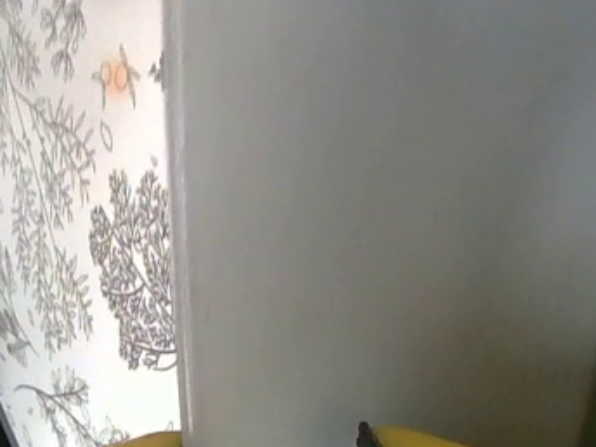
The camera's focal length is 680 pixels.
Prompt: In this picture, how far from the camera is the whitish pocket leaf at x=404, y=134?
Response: 9 cm.

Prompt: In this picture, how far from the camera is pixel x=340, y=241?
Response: 9 cm.

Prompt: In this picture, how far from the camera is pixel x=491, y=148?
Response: 9 cm.

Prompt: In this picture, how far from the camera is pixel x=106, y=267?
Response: 19 cm.

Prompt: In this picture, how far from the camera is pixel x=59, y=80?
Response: 20 cm.

